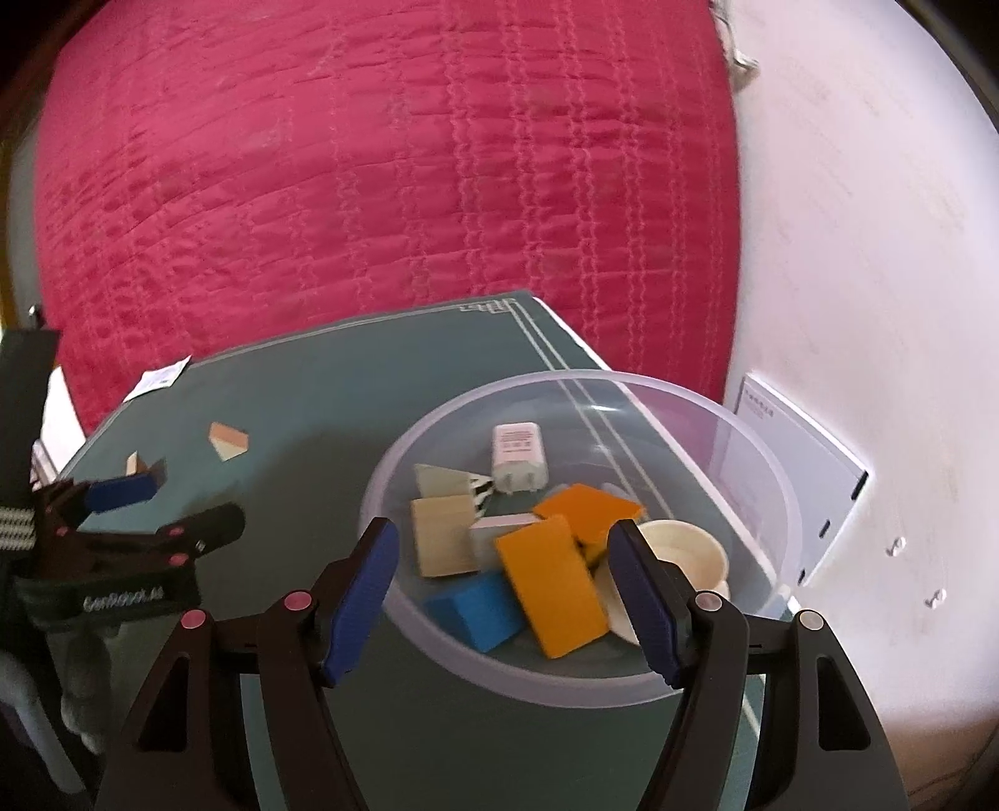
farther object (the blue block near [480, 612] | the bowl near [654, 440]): The bowl
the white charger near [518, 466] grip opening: 2.9cm
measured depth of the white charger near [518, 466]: 21.7cm
